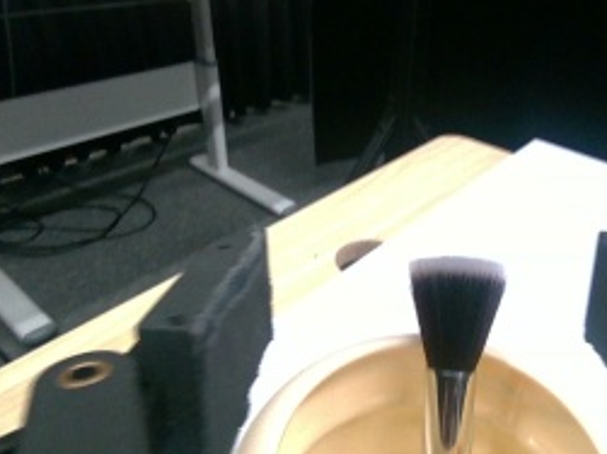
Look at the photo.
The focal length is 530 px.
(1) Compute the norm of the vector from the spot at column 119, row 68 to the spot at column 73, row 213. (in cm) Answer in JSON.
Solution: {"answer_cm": 47.1}
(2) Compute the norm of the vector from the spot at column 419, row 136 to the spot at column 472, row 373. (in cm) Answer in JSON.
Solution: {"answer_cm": 142.2}
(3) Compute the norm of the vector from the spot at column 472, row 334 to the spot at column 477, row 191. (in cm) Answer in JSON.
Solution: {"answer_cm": 31.3}
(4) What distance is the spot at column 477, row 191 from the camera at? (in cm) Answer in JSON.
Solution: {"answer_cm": 42.2}
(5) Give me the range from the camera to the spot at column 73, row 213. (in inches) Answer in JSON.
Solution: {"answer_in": 67.6}
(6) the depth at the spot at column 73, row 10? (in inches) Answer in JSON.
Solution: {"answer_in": 62.2}
